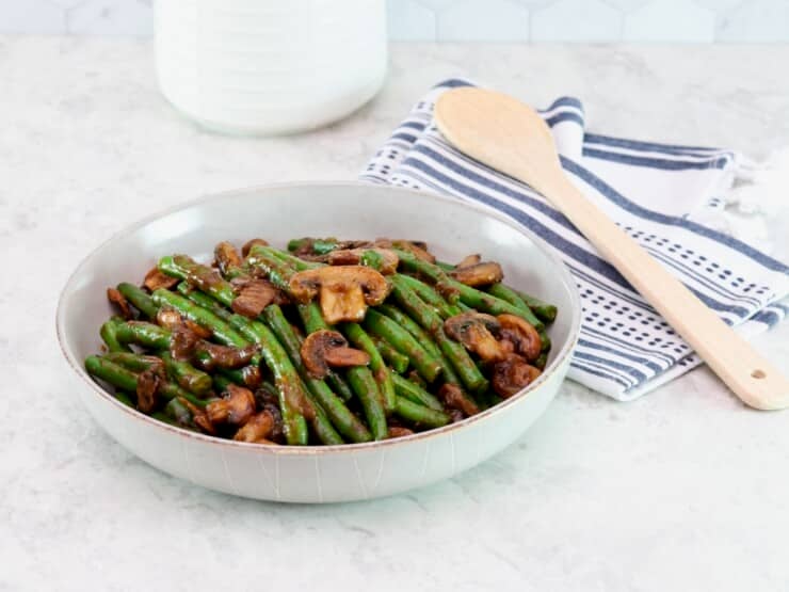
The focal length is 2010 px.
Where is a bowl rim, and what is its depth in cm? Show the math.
Position in the image: (350, 445)
Edge pixels: (55, 325), (580, 317)
Size in pixels = √((580 − 55)² + (325 − 317)²) = 525 px
Actual size ≈ 21.5 cm
Distance from the camera = focal length × actual size ÷ size in pixels = 2010 × 21.5 ÷ 525 = 82.3 cm
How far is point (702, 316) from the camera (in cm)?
90.6
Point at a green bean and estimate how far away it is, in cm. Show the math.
Position in the image: (465, 290)
Edge pixels: (395, 251), (542, 328)
Size in pixels = √((542 − 395)² + (328 − 251)²) = 166 px
Actual size ≈ 7.3 cm
Distance from the camera = focal length × actual size ÷ size in pixels = 2010 × 7.3 ÷ 166 = 88.4 cm
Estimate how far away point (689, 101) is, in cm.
117.0
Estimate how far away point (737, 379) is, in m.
0.878
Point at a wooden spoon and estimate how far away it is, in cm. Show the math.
Position in the image: (541, 171)
Edge pixels: (448, 91), (784, 408)
Size in pixels = √((784 − 448)² + (408 − 91)²) = 462 px
Actual size ≈ 22.4 cm
Distance from the camera = focal length × actual size ÷ size in pixels = 2010 × 22.4 ÷ 462 = 97.5 cm
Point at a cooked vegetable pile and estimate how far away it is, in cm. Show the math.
Position in the image: (319, 340)
Edge pixels: (85, 360), (546, 334)
Size in pixels = √((546 − 85)² + (360 − 334)²) = 462 px
Actual size ≈ 19.3 cm
Distance from the camera = focal length × actual size ÷ size in pixels = 2010 × 19.3 ÷ 462 = 84.0 cm
